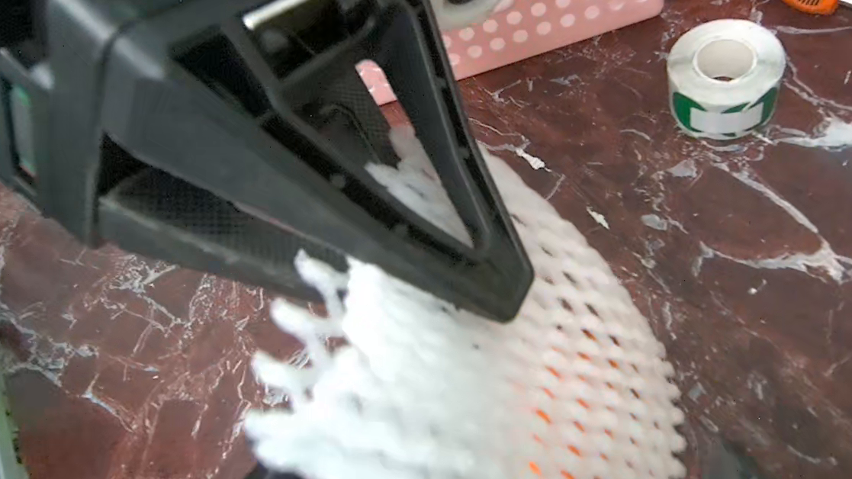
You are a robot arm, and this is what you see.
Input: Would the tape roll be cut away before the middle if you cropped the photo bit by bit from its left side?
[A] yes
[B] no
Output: B
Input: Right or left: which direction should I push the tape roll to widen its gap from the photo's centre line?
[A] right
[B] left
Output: A
